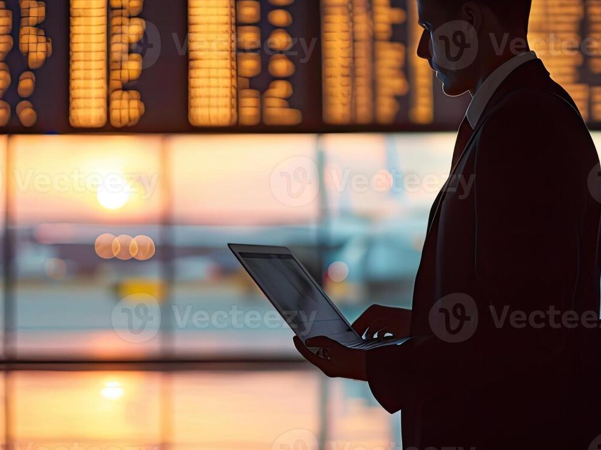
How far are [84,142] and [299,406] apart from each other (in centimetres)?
373

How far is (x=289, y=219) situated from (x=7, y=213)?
2551 mm

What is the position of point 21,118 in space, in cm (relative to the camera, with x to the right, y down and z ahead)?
(-185, -71, 635)

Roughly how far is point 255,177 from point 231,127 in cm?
293

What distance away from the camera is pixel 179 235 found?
24285 mm

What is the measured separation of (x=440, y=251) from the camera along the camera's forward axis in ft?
3.46

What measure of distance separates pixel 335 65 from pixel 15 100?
2.17m

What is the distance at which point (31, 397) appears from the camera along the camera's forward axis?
22.6 ft

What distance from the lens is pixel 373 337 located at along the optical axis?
1344mm

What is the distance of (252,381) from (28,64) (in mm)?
3096

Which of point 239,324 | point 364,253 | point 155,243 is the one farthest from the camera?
point 239,324

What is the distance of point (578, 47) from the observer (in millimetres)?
6854

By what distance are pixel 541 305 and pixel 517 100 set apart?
0.22 m

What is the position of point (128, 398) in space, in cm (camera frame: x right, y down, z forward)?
(-123, 123, 686)

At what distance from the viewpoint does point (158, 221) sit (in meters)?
8.83

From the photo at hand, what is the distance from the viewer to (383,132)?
6574 mm

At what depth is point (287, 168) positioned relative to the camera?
8.91 metres

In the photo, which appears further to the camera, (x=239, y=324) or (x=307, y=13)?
(x=239, y=324)

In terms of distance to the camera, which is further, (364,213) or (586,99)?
(364,213)

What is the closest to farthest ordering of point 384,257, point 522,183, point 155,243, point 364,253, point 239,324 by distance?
point 522,183, point 155,243, point 364,253, point 384,257, point 239,324

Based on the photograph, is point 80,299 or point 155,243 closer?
point 155,243

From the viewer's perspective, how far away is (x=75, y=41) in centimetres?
646

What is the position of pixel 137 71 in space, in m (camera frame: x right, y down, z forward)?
(-1.10, -1.04, 6.49)
